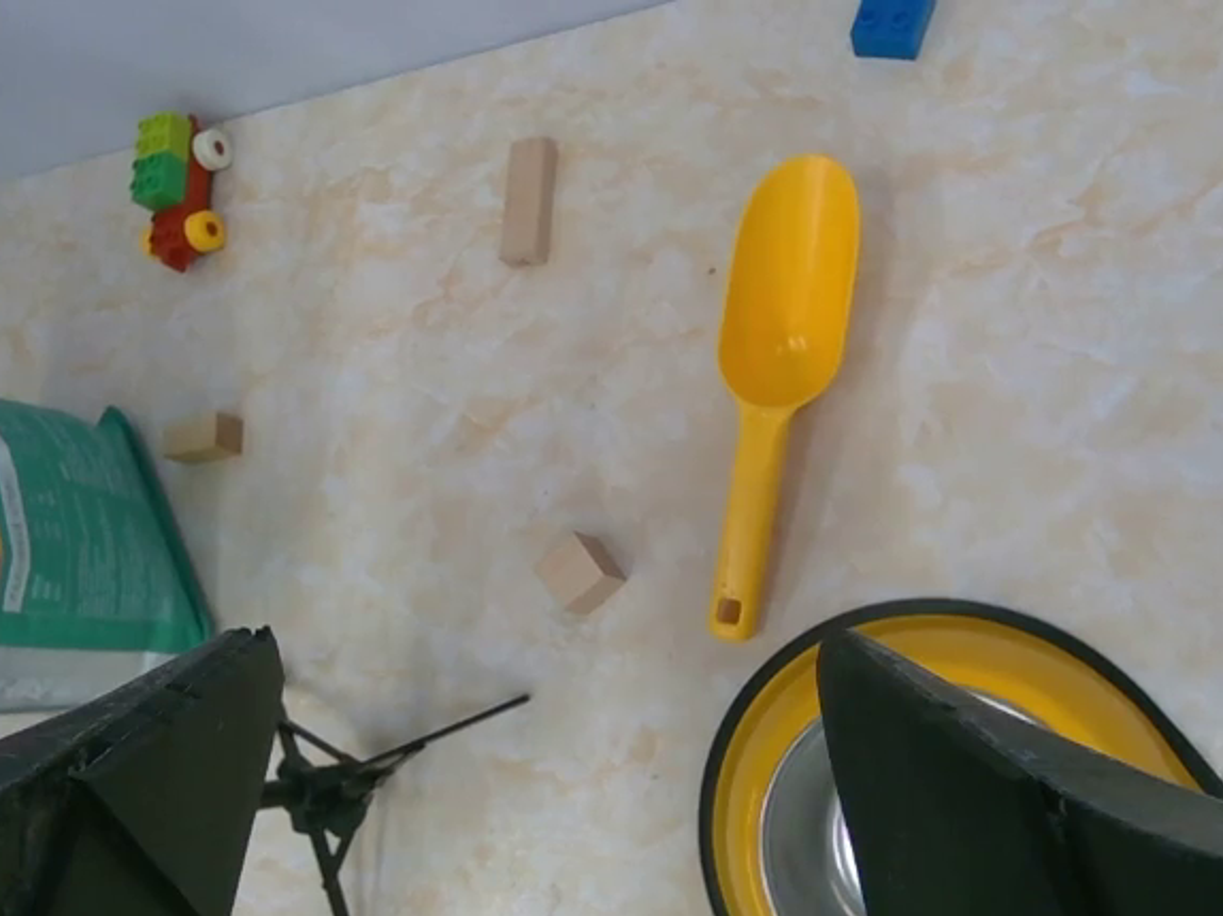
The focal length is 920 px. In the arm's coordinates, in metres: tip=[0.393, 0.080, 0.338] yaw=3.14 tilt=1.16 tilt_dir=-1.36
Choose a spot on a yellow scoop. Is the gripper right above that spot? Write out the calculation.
Yellow scoop: pixel (800, 224)
Spot straight below the gripper: (853, 708)
Gap right in the image ≈ 0.003 m
Gap up in the image ≈ 0.217 m
Image right, in the arm's axes = (cos(yaw), sin(yaw)) = (cos(3.14), sin(3.14)) = (-1.000, 0.002)
Image up, in the arm's axes = (-sin(yaw), cos(yaw)) = (-0.002, -1.000)
Move = gap right × image right + gap up × image up = 0.003 × (-1.000, 0.002) + 0.217 × (-0.002, -1.000) = (-0.003, -0.217) m
Target = tip + move = (0.393, 0.080) + (-0.003, -0.217) = (0.390, -0.137) m
Length of the move = √((-0.003)² + (-0.217)²) = 0.217 m
Lined up (within 0.02 m)? 0.217 ≥ 0.02, so no
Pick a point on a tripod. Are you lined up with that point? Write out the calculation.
Tripod: pixel (322, 793)
Spot straight below the gripper: (853, 708)
Gap right in the image ≈ -0.257 m
Gap up in the image ≈ -0.040 m
Image right, in the arm's axes = (cos(yaw), sin(yaw)) = (cos(3.14), sin(3.14)) = (-1.000, 0.002)
Image up, in the arm's axes = (-sin(yaw), cos(yaw)) = (-0.002, -1.000)
Move = gap right × image right + gap up × image up = -0.257 × (-1.000, 0.002) + (-0.040) × (-0.002, -1.000) = (0.257, 0.039) m
Target = tip + move = (0.393, 0.080) + (0.257, 0.039) = (0.650, 0.119) m
Length of the move = √(0.257² + 0.039²) = 0.260 m
Lined up (within 0.02 m)? 0.260 ≥ 0.02, so no
